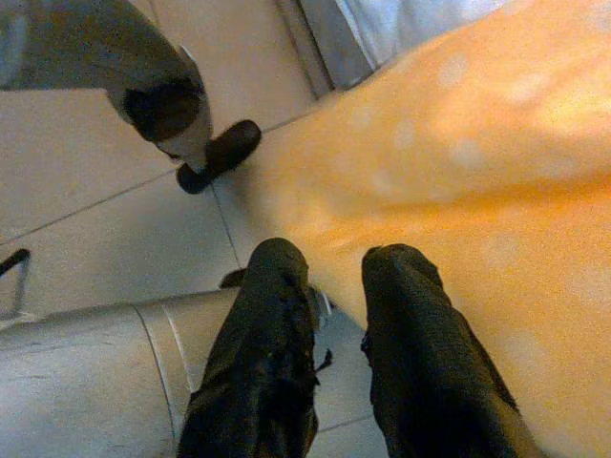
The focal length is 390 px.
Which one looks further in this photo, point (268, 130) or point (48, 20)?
point (268, 130)

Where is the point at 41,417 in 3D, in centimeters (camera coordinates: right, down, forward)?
(-10.0, 7.3, 14.6)

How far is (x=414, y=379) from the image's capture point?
62 mm

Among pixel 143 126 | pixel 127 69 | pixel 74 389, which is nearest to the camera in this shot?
pixel 74 389

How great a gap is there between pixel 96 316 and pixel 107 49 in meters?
0.21

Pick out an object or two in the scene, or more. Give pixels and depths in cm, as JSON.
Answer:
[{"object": "tiled floor", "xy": [95, 219], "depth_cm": 74.9}]

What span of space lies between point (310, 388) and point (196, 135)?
1.361 feet

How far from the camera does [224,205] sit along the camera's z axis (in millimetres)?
711

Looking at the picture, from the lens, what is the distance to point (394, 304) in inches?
2.94

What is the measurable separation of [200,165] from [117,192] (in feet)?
0.75

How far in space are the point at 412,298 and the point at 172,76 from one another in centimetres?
37.9

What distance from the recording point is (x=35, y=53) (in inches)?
9.40

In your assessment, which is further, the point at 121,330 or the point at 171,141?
the point at 171,141

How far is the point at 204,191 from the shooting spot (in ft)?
2.36

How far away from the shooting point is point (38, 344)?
6.26 inches

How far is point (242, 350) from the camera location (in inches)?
2.55

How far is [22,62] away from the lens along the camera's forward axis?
9.22 inches

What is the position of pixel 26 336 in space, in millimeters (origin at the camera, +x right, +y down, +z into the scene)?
(-116, 46, 160)
